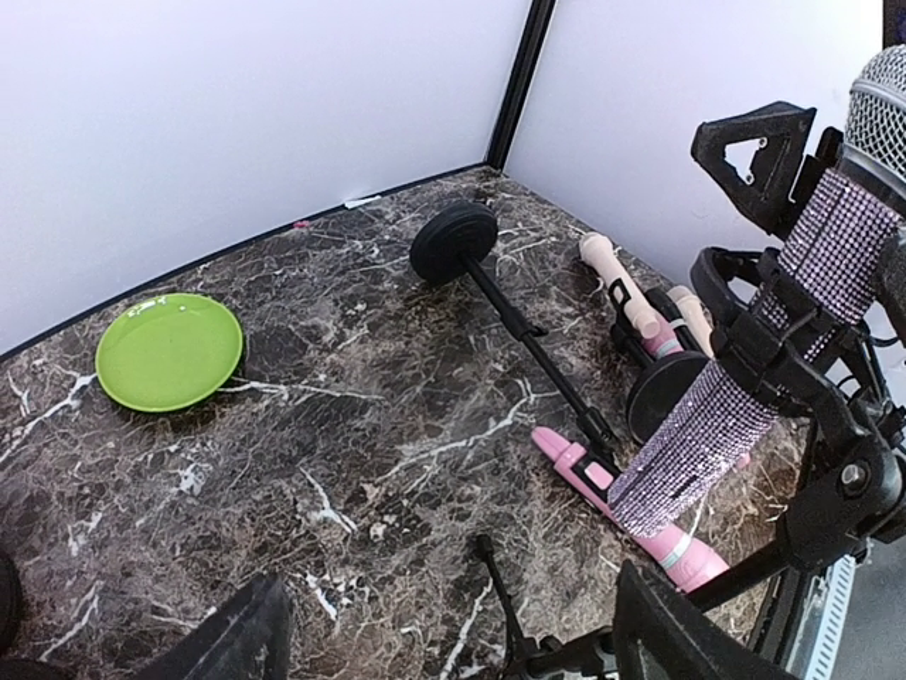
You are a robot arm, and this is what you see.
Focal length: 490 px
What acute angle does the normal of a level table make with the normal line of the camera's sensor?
Approx. 46 degrees
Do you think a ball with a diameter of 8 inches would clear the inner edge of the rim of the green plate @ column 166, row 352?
No
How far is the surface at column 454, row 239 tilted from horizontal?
Approx. 88 degrees
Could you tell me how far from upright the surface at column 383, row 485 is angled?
Approx. 90 degrees
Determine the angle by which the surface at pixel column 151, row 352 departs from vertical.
Approx. 83 degrees
